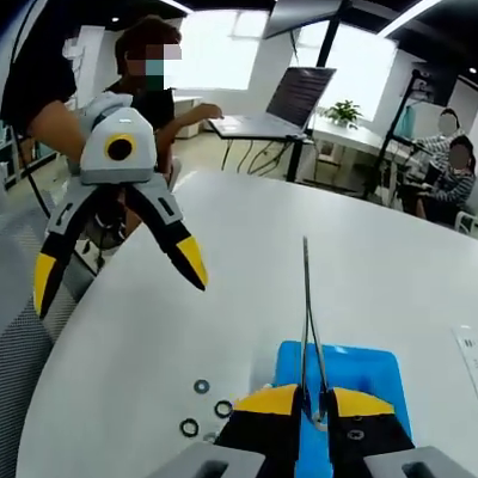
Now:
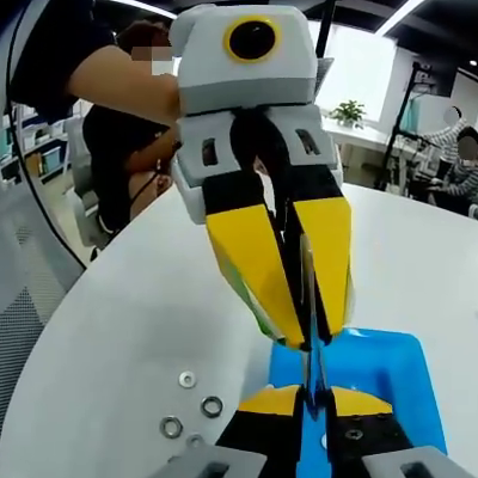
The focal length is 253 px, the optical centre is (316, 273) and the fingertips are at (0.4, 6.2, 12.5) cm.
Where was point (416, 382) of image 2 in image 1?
[391, 392]
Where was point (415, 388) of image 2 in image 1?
[389, 397]
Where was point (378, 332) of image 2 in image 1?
[359, 350]
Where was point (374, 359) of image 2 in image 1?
[357, 371]
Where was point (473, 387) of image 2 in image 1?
[442, 396]
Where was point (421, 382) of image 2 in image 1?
[395, 392]
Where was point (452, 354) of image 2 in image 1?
[424, 366]
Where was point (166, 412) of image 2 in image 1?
[184, 415]
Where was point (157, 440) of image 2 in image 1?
[176, 438]
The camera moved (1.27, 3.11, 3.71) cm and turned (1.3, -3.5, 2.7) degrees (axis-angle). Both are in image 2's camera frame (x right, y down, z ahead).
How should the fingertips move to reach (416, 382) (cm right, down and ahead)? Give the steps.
In image 1: (391, 392)
Lens distortion: too large to triangulate
Depth ≈ 17.9 cm
Right of the camera ≈ 8.1 cm
Down from the camera ≈ 8.8 cm
From the fingertips = (right, down, depth) − fingertips = (8.1, 8.8, 17.9) − (0.4, 6.2, 12.5) = (7.7, 2.6, 5.4) cm
Would the fingertips close on that exact spot? no
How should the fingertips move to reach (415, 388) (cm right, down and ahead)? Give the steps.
In image 1: (389, 397)
Lens distortion: too large to triangulate
Depth ≈ 17.8 cm
Right of the camera ≈ 8.0 cm
Down from the camera ≈ 9.3 cm
From the fingertips = (right, down, depth) − fingertips = (8.0, 9.3, 17.8) − (0.4, 6.2, 12.5) = (7.6, 3.1, 5.3) cm
Would the fingertips close on that exact spot? no
